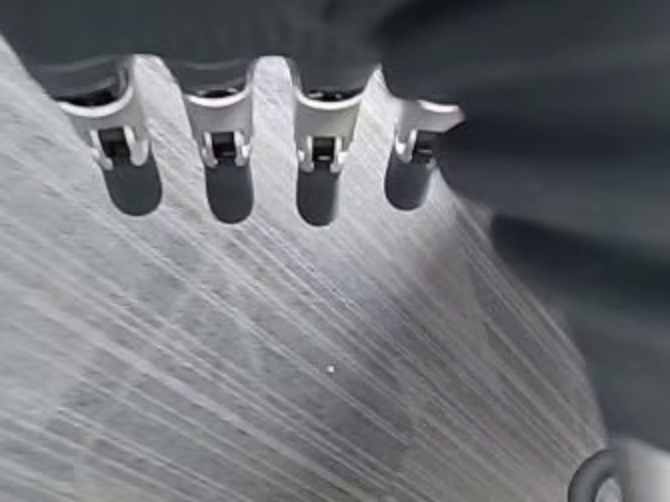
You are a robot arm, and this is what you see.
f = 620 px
- Q: distance between the point at column 39, row 129 and the point at column 651, row 379? Give it in centimeters.
- 61.9 cm
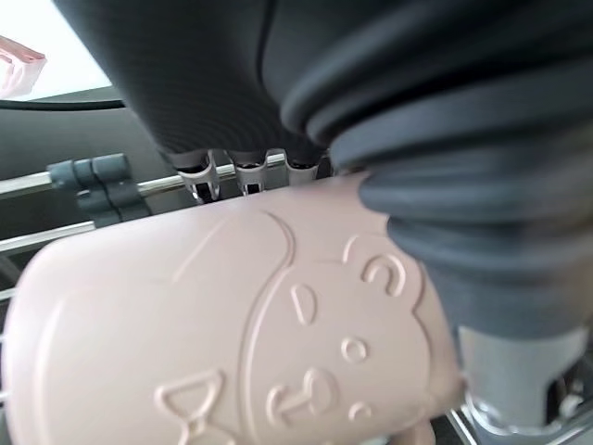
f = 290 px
- Q: distance between the point at column 190, row 107 and the point at column 443, row 310? Give it in centimeters.
- 9.8 cm
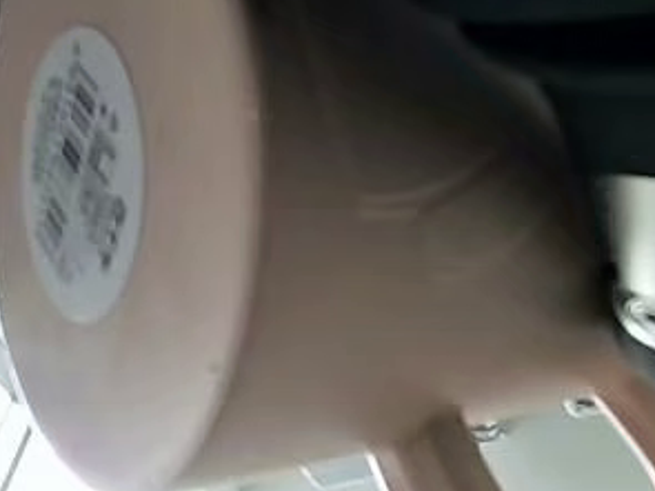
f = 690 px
- Q: distance between the point at column 178, row 394 and the point at column 289, row 356? Give it in centimeters.
- 1.4 cm
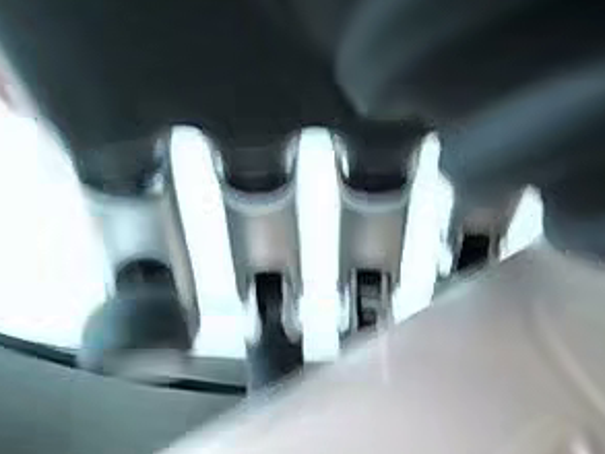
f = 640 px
- Q: distance between the point at column 444, row 75 and the point at column 360, row 34? Give it in centimeters.
- 1.0 cm
